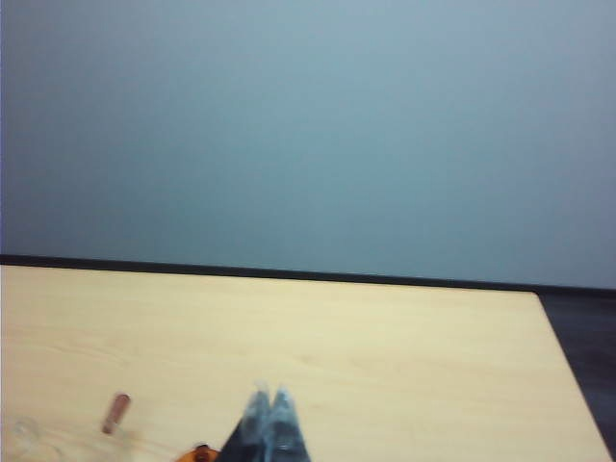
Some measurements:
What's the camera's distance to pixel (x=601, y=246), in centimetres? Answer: 179.9 cm.
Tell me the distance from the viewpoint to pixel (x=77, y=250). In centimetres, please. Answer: 238.8 cm.
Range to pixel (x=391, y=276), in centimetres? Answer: 204.1 cm.
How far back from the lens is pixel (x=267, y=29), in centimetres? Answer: 159.2 cm.
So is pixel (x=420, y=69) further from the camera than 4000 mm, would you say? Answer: Nope.
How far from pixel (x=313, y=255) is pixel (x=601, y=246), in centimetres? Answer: 121.1 cm.
